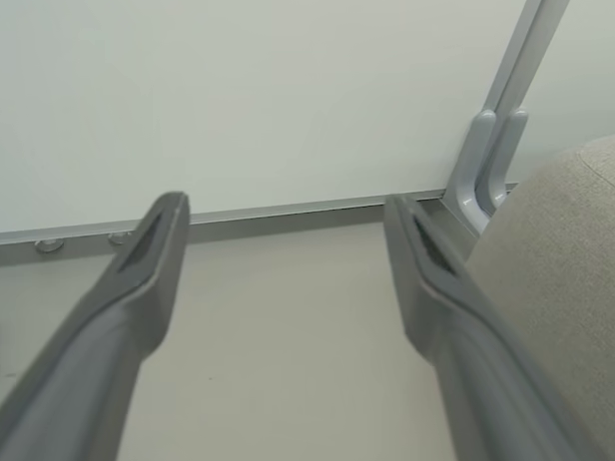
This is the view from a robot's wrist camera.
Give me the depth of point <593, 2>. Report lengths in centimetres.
71.5 cm
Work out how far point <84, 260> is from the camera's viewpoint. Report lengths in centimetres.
70.2 cm
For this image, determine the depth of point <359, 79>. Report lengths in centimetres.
65.5 cm
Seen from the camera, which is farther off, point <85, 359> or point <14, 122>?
point <14, 122>
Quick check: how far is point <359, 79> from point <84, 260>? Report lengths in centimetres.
47.8 cm
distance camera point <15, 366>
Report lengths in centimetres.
56.3 cm
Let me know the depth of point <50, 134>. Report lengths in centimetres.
54.2 cm
